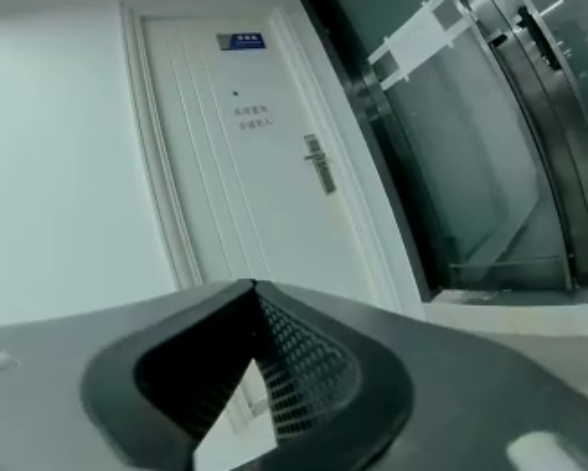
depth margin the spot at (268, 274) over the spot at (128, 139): 0.31 metres.
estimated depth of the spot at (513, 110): 0.92 metres.
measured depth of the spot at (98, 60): 0.87 metres.
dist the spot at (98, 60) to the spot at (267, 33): 0.99 metres.
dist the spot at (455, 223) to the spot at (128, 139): 1.69 metres.
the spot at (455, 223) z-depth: 1.42 metres.
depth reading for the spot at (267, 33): 1.31 metres.
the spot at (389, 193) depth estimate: 1.57 metres.
